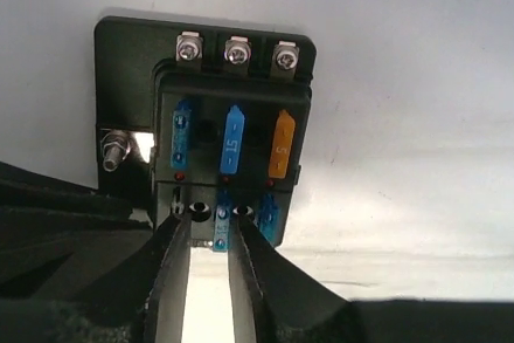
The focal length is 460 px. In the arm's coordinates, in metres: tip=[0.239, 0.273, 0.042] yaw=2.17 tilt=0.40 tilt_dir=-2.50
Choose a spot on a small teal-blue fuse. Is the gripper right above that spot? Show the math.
Small teal-blue fuse: at (235, 118)
Where the gripper would land: (200, 215)
Gap right in the image: about 0.011 m
Gap up in the image: about 0.035 m
Image right, in the arm's axes = (cos(yaw), sin(yaw)) = (cos(2.17), sin(2.17)) = (-0.564, 0.826)
Image up, in the arm's axes = (-sin(yaw), cos(yaw)) = (-0.826, -0.564)
Move = gap right * image right + gap up * image up = 0.011 * (-0.564, 0.826) + 0.035 * (-0.826, -0.564) = (-0.035, -0.011) m
New position = tip + move = (0.239, 0.273) + (-0.035, -0.011) = (0.204, 0.262) m
Length of the move = sqrt((-0.035)^2 + (-0.011)^2) = 0.037 m
Lined up (within 0.02 m)? 0.037 >= 0.02, so no
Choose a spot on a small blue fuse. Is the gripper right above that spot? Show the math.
Small blue fuse: at (181, 118)
Where the gripper would land: (200, 215)
Gap right in the image: about -0.005 m
Gap up in the image: about 0.036 m
Image right, in the arm's axes = (cos(yaw), sin(yaw)) = (cos(2.17), sin(2.17)) = (-0.564, 0.826)
Image up, in the arm's axes = (-sin(yaw), cos(yaw)) = (-0.826, -0.564)
Move = gap right * image right + gap up * image up = -0.005 * (-0.564, 0.826) + 0.036 * (-0.826, -0.564) = (-0.027, -0.024) m
New position = tip + move = (0.239, 0.273) + (-0.027, -0.024) = (0.212, 0.249) m
Length of the move = sqrt((-0.027)^2 + (-0.024)^2) = 0.036 m
Lined up (within 0.02 m)? 0.036 >= 0.02, so no
